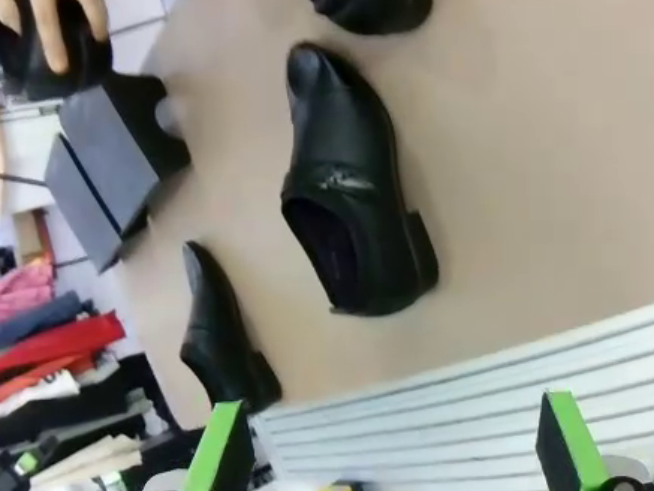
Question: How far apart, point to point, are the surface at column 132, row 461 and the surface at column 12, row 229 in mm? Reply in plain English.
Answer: Roughly 5563 millimetres in a straight line.

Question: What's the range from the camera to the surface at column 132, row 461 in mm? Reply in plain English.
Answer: The depth is 1993 millimetres.

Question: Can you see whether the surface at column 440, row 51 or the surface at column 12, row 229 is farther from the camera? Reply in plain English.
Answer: That's the surface at column 12, row 229.

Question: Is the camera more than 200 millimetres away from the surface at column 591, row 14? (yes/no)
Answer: Yes

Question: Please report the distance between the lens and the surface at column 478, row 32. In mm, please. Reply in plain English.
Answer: The depth is 386 millimetres.

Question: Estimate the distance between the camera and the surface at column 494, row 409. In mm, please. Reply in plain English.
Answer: Approximately 635 millimetres.

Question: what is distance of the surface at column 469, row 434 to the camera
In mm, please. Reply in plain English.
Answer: Roughly 678 millimetres from the viewpoint.

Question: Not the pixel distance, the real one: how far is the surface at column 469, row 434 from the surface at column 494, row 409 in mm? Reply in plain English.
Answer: They're about 68 millimetres apart.

